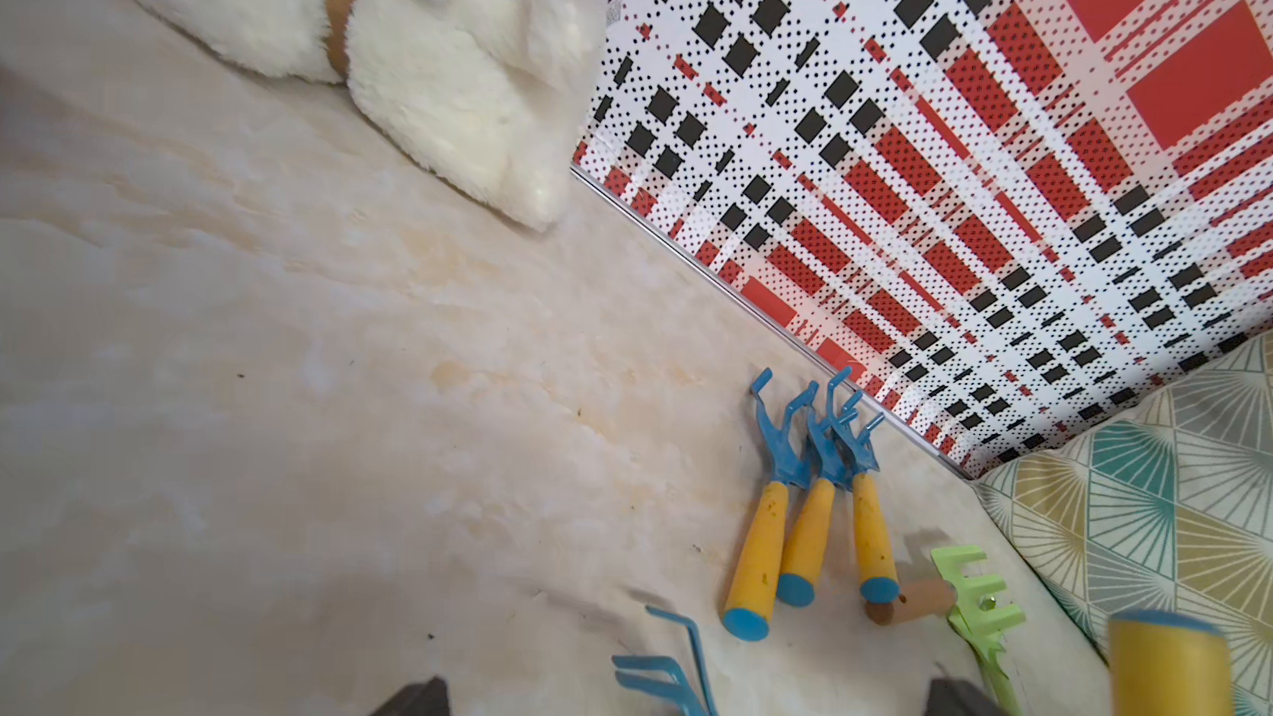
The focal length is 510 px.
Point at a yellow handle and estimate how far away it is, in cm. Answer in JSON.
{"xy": [754, 580], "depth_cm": 28.1}
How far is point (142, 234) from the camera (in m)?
0.200
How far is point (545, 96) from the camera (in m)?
0.295
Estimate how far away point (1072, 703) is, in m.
0.496
